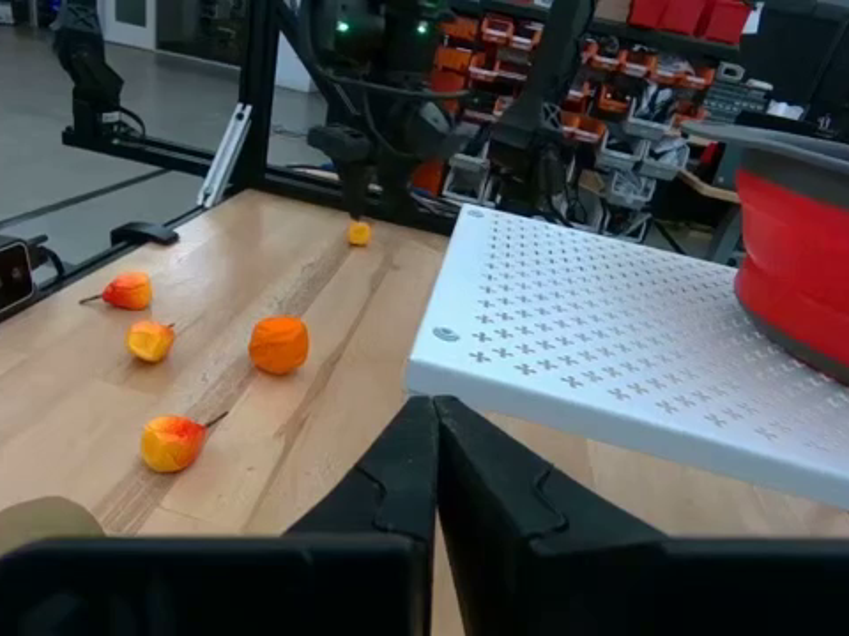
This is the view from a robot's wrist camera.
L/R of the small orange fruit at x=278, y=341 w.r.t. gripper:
left
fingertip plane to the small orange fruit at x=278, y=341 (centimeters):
26.6
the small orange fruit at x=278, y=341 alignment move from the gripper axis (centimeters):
left by 7.7 / down by 9.5
